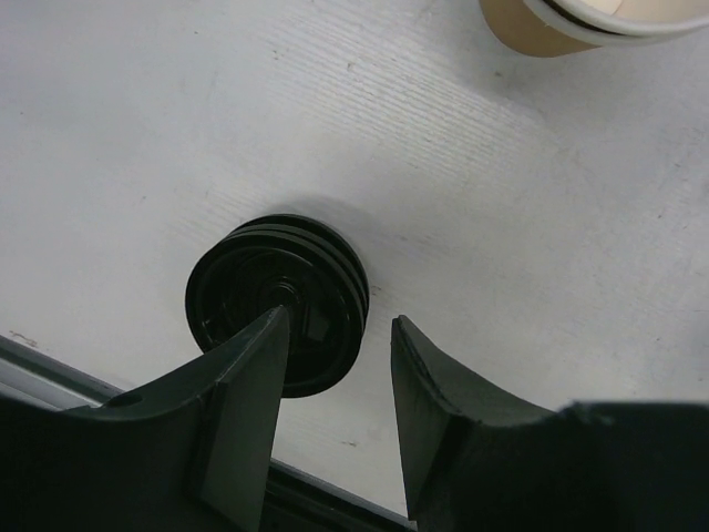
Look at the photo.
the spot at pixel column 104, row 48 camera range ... 22.9 cm
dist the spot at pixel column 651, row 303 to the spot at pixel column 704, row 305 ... 2.8 cm
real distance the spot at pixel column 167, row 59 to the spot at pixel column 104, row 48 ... 3.5 cm
